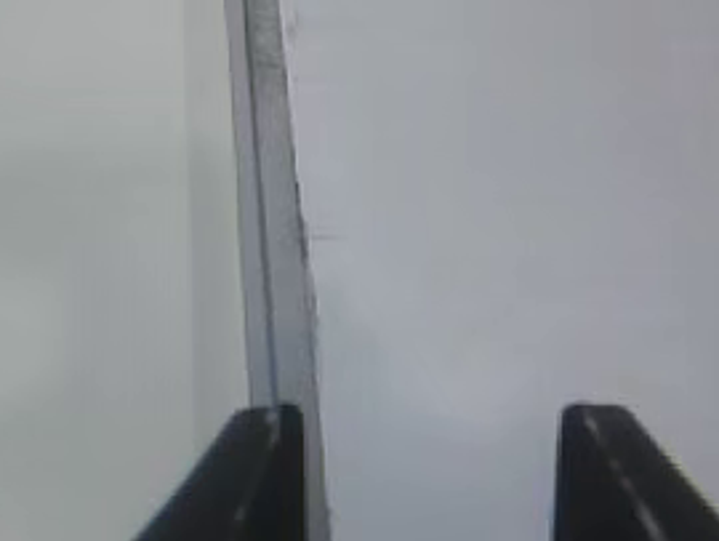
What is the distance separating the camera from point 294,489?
0.11 meters

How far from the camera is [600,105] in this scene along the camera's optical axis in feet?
1.33

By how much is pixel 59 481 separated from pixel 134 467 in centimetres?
1.9

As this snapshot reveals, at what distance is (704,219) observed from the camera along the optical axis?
380 mm

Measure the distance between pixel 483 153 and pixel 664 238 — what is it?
0.06 m

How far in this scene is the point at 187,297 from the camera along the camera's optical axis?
1.248ft

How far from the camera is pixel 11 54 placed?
43.8 centimetres

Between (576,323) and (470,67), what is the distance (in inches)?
3.96

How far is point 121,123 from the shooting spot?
418mm

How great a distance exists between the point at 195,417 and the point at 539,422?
3.62 inches

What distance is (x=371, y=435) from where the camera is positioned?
35.1cm

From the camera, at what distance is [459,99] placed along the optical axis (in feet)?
1.35

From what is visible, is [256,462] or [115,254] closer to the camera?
[256,462]

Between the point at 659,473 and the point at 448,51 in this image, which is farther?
the point at 448,51

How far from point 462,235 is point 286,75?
86 mm

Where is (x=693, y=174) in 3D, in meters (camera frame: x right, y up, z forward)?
(0.100, 0.029, 0.389)

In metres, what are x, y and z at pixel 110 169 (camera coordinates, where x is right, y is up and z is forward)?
(-0.077, 0.032, 0.408)

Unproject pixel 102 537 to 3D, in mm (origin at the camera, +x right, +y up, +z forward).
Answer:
(-65, -67, 343)

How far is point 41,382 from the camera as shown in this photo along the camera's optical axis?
0.37m

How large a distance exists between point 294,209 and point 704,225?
0.12m

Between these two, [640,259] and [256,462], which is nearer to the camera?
[256,462]
